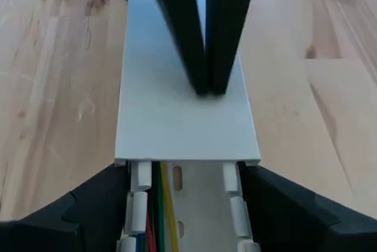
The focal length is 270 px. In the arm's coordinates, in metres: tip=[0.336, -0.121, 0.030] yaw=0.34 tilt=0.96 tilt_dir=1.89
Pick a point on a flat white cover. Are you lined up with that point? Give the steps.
Flat white cover: at (172, 117)
Where the gripper would land if it went straight down: (182, 175)
Error right in the picture: about -0.004 m
Error up in the picture: about 0.017 m
Picture right, in the arm's axes = (cos(yaw), sin(yaw)) = (cos(0.34), sin(0.34)) = (0.943, 0.333)
Picture up, in the arm's axes = (-sin(yaw), cos(yaw)) = (-0.333, 0.943)
Move = error right * picture right + error up * picture up = -0.004 * (0.943, 0.333) + 0.017 * (-0.333, 0.943) = (-0.009, 0.015) m
Goal = tip + move = (0.336, -0.121) + (-0.009, 0.015) = (0.327, -0.106) m
Length of the move = sqrt((-0.009)^2 + 0.015^2) = 0.017 m
Lined up (within 0.02 m)? 0.017 < 0.02, so yes
